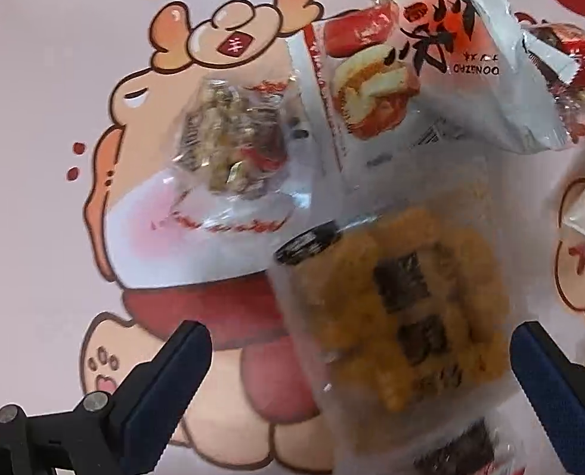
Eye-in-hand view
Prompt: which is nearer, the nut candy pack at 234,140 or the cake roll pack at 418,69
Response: the cake roll pack

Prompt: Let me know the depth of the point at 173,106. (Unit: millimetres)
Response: approx. 167 millimetres

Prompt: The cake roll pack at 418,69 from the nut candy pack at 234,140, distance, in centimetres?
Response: approx. 7.1 centimetres

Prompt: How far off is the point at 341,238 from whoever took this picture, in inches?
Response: approx. 4.6 inches

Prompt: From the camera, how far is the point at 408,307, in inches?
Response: approx. 4.4 inches

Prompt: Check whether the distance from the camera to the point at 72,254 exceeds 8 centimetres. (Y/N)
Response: Y

